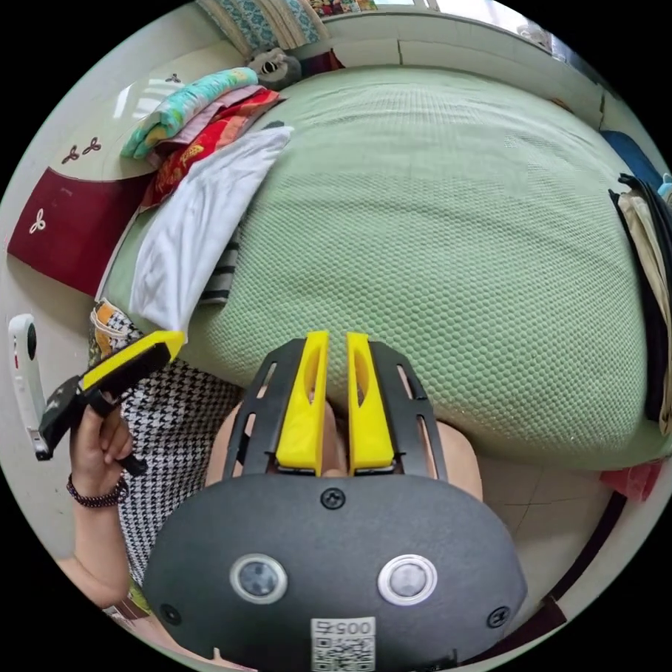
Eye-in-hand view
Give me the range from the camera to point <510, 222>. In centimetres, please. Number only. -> 15.2
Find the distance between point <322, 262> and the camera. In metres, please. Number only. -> 0.206
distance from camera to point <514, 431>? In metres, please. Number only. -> 0.127
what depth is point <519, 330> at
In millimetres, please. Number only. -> 129
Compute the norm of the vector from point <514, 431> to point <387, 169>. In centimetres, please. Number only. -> 31.9
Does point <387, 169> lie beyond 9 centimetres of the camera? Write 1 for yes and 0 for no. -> 1
